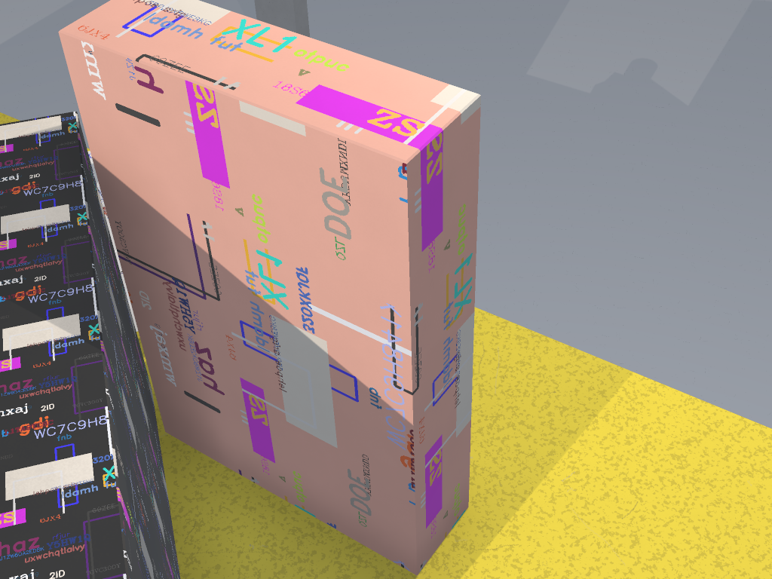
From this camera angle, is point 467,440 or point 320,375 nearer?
point 320,375

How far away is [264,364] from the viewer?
571 millimetres

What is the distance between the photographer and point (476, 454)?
67.5 centimetres

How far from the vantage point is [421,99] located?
0.449 m

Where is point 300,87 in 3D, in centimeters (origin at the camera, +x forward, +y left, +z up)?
(45.8, 3.6, 8.4)

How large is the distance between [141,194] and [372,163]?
6.37 inches

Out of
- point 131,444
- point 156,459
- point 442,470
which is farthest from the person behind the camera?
point 156,459

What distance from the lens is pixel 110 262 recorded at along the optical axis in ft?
1.923

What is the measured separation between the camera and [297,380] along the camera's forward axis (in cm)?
56.2

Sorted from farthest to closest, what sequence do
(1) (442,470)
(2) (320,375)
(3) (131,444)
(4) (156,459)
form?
(4) (156,459) → (1) (442,470) → (2) (320,375) → (3) (131,444)

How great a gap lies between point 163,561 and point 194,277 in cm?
14.1

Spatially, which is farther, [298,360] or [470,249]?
[298,360]

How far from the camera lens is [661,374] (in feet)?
5.920

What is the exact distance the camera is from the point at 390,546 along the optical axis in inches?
24.04

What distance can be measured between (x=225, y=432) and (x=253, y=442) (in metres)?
0.023

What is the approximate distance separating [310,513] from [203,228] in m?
0.204

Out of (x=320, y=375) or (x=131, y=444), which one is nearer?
(x=131, y=444)

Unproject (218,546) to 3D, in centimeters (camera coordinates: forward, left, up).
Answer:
(63.3, 9.7, -14.8)

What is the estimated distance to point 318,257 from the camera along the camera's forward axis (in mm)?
487

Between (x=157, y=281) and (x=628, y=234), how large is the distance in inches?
62.68

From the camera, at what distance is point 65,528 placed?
381 mm

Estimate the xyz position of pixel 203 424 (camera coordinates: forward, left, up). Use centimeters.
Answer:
(65.6, 10.9, -8.1)

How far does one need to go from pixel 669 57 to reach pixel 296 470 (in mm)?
2112
